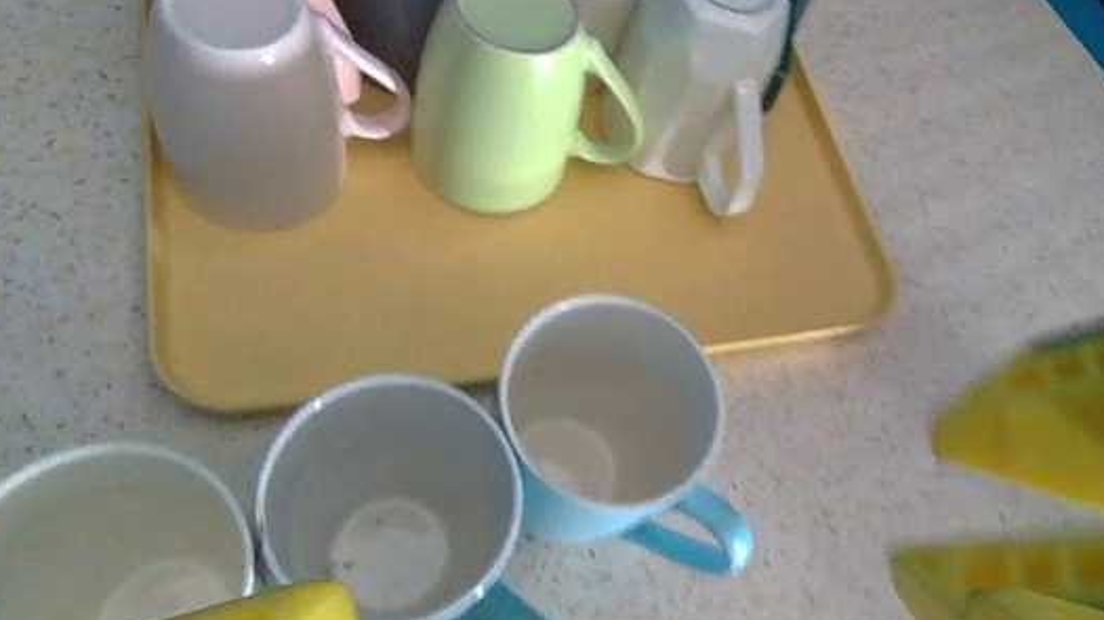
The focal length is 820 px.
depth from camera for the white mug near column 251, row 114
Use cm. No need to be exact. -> 33
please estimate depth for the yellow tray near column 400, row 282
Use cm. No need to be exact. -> 40
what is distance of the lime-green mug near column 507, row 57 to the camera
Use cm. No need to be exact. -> 35
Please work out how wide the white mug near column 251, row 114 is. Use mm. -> 109
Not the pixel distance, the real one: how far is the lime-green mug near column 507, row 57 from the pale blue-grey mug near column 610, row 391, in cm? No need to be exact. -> 15
